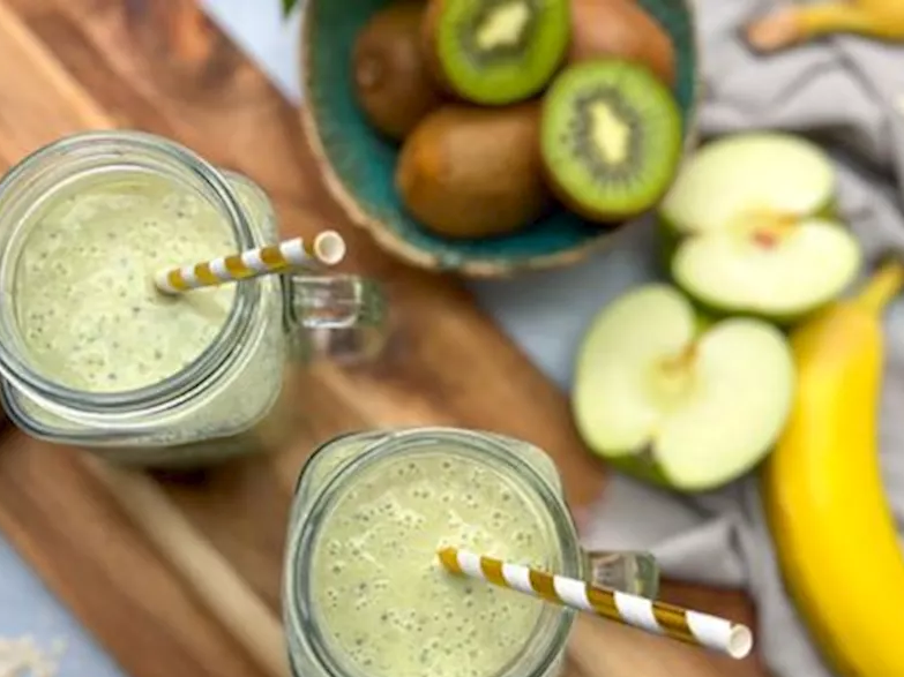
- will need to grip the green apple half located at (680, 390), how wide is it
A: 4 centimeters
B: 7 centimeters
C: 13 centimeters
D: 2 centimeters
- B
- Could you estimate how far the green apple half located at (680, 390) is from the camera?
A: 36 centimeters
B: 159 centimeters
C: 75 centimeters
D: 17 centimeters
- C
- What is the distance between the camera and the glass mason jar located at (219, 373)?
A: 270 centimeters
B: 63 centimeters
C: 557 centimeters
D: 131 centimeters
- B
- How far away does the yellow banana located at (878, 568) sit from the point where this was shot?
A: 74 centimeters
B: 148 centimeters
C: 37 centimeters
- A
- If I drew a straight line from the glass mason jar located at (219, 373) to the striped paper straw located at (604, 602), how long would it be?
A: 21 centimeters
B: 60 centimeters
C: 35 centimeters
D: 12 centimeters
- D
